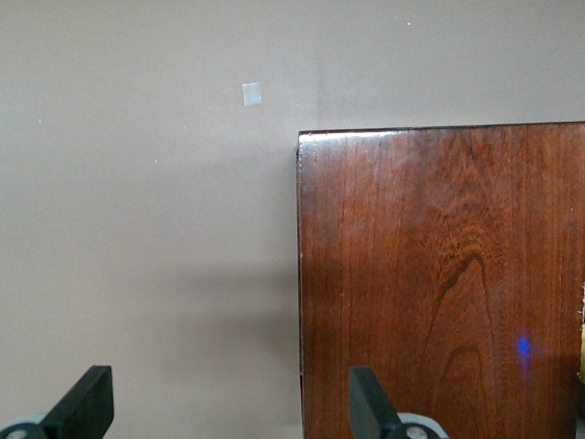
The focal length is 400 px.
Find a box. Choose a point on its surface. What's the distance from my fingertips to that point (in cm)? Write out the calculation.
Where the fingertips would meet: pixel (230, 381), depth ≈ 16.4 cm
Box: pixel (441, 286), depth ≈ 36.6 cm
Forward = object depth − fingertip depth = 36.6 − 16.4 = 20.2 cm
Right of the fingertips ≈ 18.0 cm
Down from the fingertips ≈ -1.0 cm
Distance = √(forward² + right² + down²) = √(20.2² + 18.0² + (-1.0)²) = 27.1 cm
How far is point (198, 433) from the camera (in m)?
0.632
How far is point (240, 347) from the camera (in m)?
0.608
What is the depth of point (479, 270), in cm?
36.2
